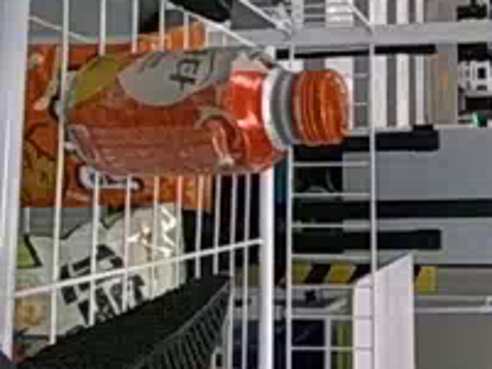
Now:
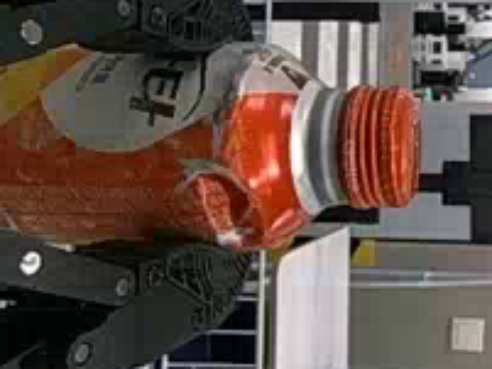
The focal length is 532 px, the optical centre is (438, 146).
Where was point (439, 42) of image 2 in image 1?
[483, 68]
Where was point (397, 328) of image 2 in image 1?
[460, 354]
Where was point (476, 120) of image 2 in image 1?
out of view
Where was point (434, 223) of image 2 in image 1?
out of view
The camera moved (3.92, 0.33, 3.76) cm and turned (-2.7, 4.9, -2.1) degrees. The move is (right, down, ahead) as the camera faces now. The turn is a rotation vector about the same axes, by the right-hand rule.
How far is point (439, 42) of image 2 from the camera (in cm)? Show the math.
In image 1: (483, 68)
Lens distortion: small
Corrected for the turn = (483, 68) rotated by (2.7, -4.9, 2.1) degrees = (441, 43)
Parallax in x = 441 - 439 = 2 px, too small to triangulate
Estimated depth ≈ 732.6 cm
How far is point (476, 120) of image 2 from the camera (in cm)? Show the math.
In image 1: out of view, so can't triangulate
Estimated depth ≈ 140.0 cm
